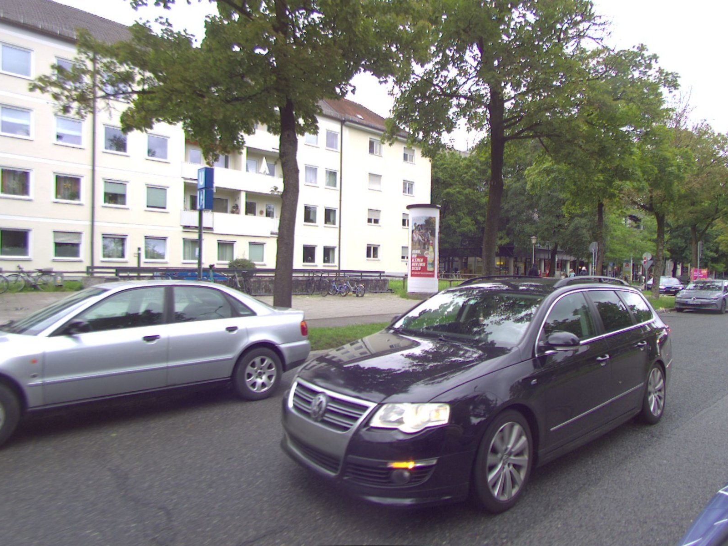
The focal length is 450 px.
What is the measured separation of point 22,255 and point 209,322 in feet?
78.1

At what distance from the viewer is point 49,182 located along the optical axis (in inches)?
929

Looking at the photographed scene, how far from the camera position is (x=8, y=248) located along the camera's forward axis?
22.8m

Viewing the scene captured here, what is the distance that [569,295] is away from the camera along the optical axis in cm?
390

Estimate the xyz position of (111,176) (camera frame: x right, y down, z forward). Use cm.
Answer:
(-1413, -520, 2546)

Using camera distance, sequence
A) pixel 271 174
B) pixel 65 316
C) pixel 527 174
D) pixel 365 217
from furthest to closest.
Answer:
pixel 365 217 → pixel 271 174 → pixel 527 174 → pixel 65 316

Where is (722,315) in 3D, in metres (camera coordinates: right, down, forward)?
(13.82, 1.58, 17.18)

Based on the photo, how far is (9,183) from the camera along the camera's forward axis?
22.8 metres

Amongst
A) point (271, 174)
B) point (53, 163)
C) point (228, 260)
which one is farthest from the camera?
point (271, 174)

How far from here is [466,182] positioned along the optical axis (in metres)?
47.6

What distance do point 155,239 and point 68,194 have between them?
4.95 metres

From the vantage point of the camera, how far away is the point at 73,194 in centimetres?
2450

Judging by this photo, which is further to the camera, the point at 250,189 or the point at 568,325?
the point at 250,189

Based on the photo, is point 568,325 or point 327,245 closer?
point 568,325

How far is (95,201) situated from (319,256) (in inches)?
596

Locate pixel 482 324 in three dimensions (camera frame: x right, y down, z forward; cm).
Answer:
(137, 57, 517)

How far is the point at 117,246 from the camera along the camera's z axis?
26184mm

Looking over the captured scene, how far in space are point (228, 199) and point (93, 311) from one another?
2831 centimetres

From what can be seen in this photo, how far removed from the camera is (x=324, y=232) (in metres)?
35.1

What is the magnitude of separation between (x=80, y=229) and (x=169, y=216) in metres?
4.71

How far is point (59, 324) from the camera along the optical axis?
13.9 ft

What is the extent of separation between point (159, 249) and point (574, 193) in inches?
913

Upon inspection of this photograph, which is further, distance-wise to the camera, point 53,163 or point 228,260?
point 228,260
